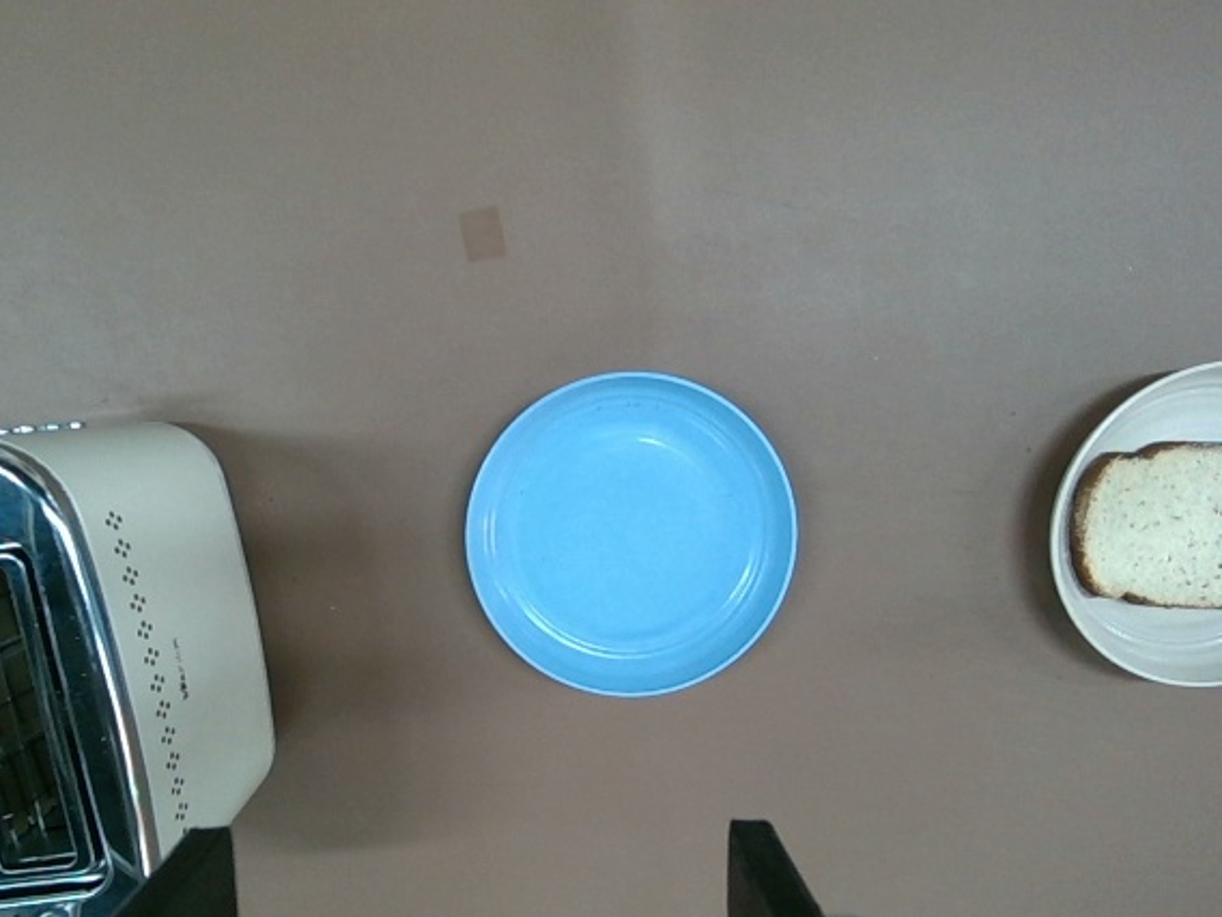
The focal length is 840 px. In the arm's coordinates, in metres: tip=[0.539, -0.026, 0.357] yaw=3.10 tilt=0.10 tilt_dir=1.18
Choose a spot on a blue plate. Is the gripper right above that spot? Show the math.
Blue plate: at (631, 515)
Going straight down, the gripper lands at: (543, 521)
Error right in the picture ≈ 0.054 m
Error up in the picture ≈ 0.003 m
Picture right, in the arm's axes = (cos(yaw), sin(yaw)) = (cos(3.10), sin(3.10)) = (-0.999, 0.042)
Picture up, in the arm's axes = (-sin(yaw), cos(yaw)) = (-0.042, -0.999)
Move = error right × picture right + error up × picture up = 0.054 × (-0.999, 0.042) + 0.003 × (-0.042, -0.999) = (-0.054, -0.001) m
Goal = tip + move = (0.539, -0.026) + (-0.054, -0.001) = (0.485, -0.027) m
Length of the move = √((-0.054)² + (-0.001)²) = 0.054 m
Lined up (within 0.02 m)? 0.054 ≥ 0.02, so no
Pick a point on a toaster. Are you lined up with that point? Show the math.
Toaster: at (63, 558)
Going straight down, the gripper lands at: (543, 521)
Error right in the picture ≈ -0.196 m
Error up in the picture ≈ 0.019 m, after correcting for the viewing angle (in raw pixels, the point is below the landing spot)
Picture right, in the arm's axes = (cos(yaw), sin(yaw)) = (cos(3.10), sin(3.10)) = (-0.999, 0.042)
Picture up, in the arm's axes = (-sin(yaw), cos(yaw)) = (-0.042, -0.999)
Move = error right × picture right + error up × picture up = -0.196 × (-0.999, 0.042) + 0.019 × (-0.042, -0.999) = (0.195, -0.027) m
Goal = tip + move = (0.539, -0.026) + (0.195, -0.027) = (0.734, -0.053) m
Length of the move = √(0.195² + (-0.027)²) = 0.197 m
Lined up (within 0.02 m)? 0.197 ≥ 0.02, so no
